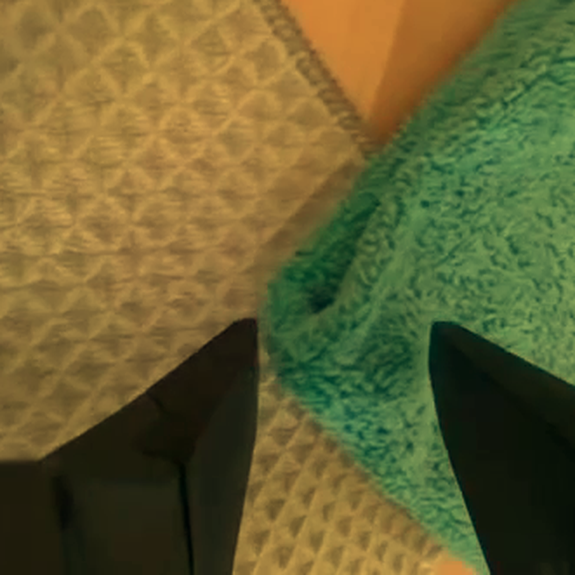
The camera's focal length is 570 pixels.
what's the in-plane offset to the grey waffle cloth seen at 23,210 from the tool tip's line 5.0 cm to the left, 3.3 cm up.
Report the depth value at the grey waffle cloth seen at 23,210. Approx. 8.7 cm.
